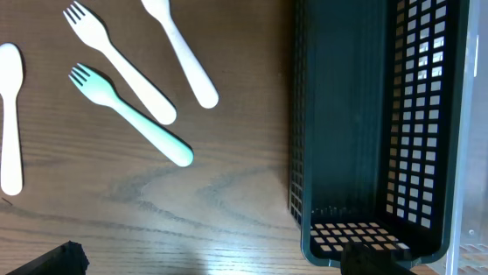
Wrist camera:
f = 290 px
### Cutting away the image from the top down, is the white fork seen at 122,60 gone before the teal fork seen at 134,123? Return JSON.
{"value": "yes"}

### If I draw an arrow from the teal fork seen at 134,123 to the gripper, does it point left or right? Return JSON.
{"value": "right"}

